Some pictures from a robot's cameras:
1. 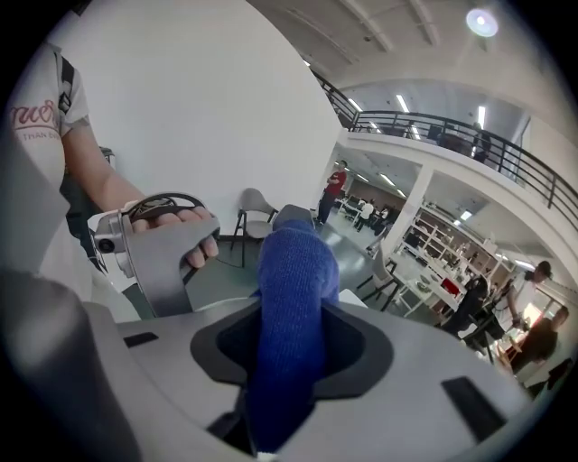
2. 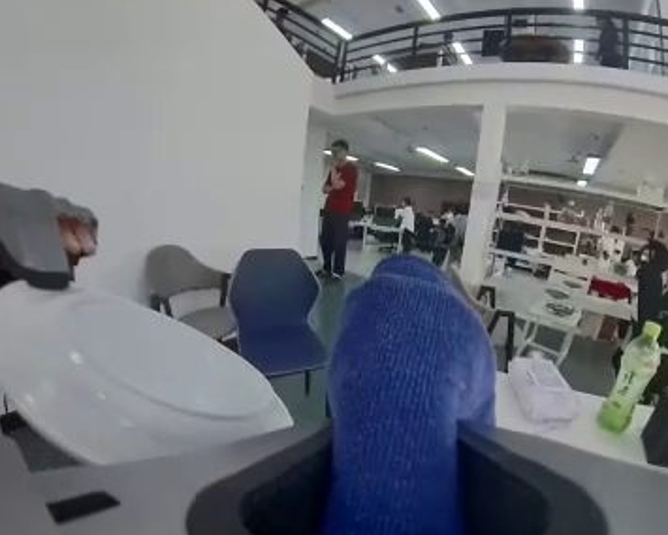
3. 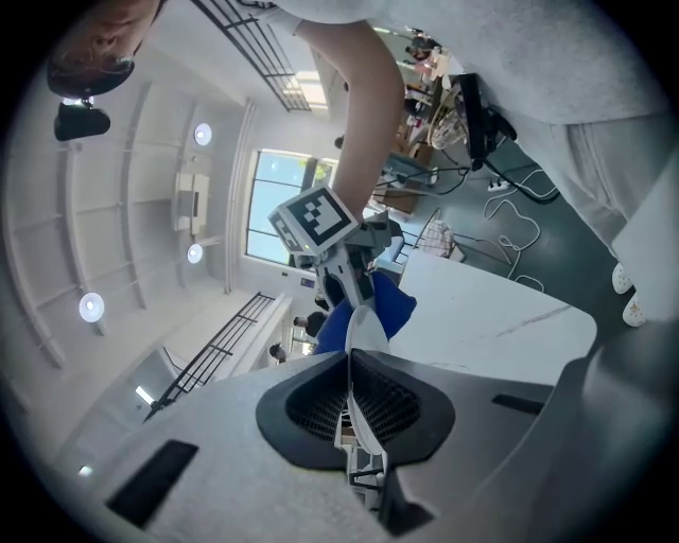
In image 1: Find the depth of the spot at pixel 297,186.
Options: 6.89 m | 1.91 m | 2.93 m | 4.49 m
1.91 m
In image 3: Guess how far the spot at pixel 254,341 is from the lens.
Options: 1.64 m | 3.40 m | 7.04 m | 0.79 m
3.40 m
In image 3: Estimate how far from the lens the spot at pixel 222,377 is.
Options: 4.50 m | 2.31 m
2.31 m
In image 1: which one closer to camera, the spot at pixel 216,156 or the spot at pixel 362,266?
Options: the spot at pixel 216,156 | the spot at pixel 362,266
the spot at pixel 216,156
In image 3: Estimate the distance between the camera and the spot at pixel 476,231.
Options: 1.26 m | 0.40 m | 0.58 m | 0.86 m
1.26 m
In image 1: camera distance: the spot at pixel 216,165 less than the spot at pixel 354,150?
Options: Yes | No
Yes
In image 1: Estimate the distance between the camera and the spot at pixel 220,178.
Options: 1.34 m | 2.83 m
1.34 m
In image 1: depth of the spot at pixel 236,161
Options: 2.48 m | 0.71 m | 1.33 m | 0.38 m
1.33 m
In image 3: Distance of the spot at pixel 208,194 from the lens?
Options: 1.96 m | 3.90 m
3.90 m
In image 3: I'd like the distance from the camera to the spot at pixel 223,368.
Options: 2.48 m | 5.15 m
2.48 m
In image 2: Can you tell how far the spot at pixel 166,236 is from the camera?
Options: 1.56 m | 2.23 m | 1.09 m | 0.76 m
1.56 m
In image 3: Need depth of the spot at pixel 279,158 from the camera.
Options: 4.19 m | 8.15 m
4.19 m
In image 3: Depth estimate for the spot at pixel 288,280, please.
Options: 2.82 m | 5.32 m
5.32 m
